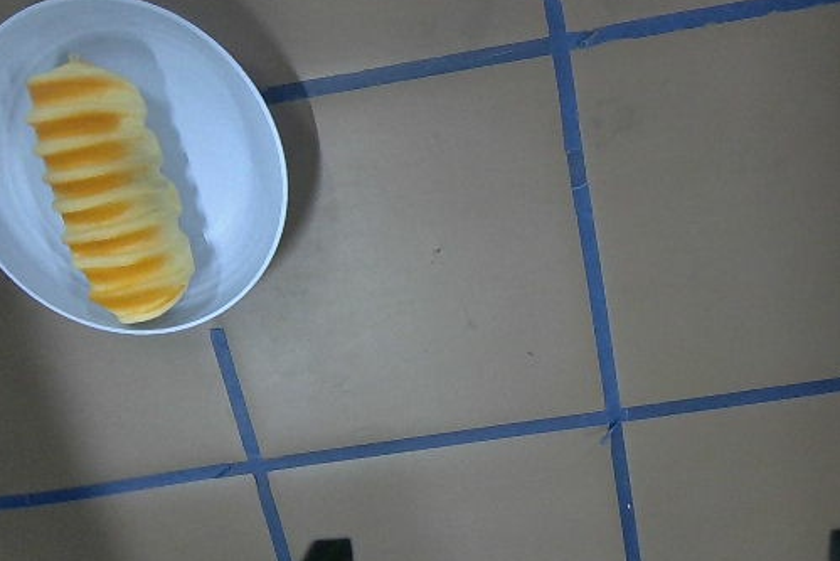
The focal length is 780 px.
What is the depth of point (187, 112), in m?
0.466
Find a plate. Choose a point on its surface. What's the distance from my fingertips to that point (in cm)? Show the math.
Where the fingertips would meet: at (586, 553), depth ≈ 16.0 cm
Plate: at (224, 160), depth ≈ 47.4 cm
Forward = object depth − fingertip depth = 47.4 − 16.0 = 31.4 cm
Right of the fingertips ≈ -19.6 cm
Down from the fingertips ≈ -12.5 cm
Distance = √(forward² + right² + down²) = √(31.4² + (-19.6)² + (-12.5)²) = 39.1 cm
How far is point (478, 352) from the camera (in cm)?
50.7
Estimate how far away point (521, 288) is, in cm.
49.3
